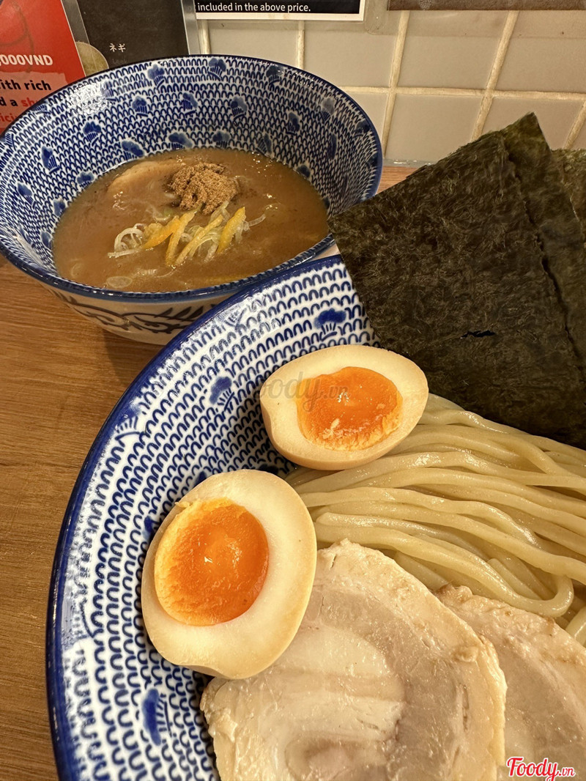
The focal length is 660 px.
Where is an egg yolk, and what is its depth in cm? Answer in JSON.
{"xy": [211, 563], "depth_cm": 17.4}
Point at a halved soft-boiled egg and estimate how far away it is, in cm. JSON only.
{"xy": [229, 574], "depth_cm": 17.3}
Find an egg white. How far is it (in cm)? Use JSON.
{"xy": [272, 598], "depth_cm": 16.9}
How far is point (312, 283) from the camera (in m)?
0.208
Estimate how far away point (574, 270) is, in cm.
19.4
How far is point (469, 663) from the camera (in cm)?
16.7
